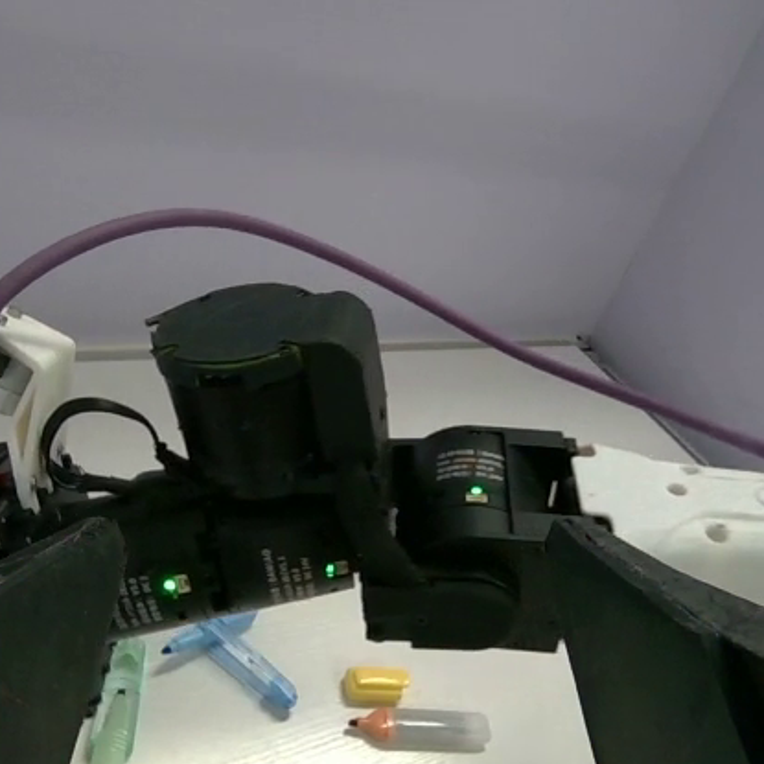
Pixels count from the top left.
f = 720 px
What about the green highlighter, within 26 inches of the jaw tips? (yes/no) yes
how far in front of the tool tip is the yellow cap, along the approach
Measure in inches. 4
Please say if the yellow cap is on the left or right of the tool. right
